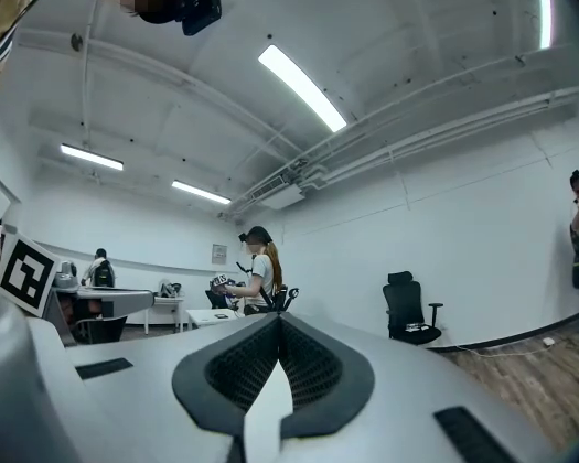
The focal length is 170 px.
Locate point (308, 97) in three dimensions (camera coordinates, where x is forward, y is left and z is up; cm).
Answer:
(139.5, -20.3, 134.5)

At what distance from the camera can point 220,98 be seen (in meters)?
1.865

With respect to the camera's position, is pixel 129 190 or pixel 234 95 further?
pixel 129 190

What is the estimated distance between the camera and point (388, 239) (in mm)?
2335

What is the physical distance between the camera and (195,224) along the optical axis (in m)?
3.930

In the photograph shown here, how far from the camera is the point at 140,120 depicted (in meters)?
1.765

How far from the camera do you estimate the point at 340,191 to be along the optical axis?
3098 millimetres

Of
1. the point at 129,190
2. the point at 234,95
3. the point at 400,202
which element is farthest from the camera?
the point at 129,190

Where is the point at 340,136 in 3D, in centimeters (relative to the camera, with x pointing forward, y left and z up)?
(257.6, -88.8, 163.9)

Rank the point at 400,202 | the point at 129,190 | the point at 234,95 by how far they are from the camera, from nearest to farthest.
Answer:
1. the point at 234,95
2. the point at 400,202
3. the point at 129,190

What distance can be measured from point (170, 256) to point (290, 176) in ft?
10.624

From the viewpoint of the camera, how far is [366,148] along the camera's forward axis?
8.431 ft

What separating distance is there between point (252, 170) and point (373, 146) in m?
2.383

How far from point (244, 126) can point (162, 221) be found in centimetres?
290.0

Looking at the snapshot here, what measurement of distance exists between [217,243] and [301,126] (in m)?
3.497

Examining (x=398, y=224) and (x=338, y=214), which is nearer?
(x=398, y=224)

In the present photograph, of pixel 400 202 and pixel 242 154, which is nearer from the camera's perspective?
pixel 400 202

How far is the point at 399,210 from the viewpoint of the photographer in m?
2.301

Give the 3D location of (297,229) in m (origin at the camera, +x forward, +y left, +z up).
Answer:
(3.605, -0.169, 0.034)

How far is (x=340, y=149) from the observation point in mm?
2556

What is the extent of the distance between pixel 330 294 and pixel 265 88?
3.389m

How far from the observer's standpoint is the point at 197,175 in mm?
3216

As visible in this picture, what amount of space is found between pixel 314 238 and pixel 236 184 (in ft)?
7.211
